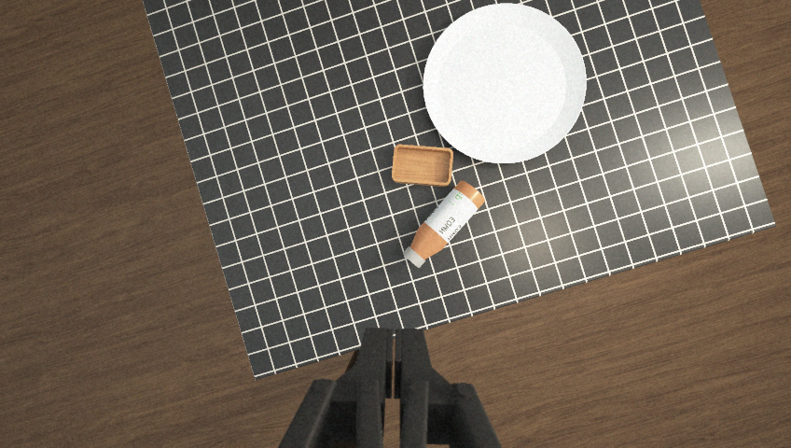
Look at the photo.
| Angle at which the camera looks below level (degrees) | 87 |
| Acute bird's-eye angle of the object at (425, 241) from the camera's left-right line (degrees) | 48 |
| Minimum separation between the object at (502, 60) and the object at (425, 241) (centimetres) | 4 |
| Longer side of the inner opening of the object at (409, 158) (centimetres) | 7 |
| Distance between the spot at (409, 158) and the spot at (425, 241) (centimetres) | 12 |
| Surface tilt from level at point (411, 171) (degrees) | 0 |
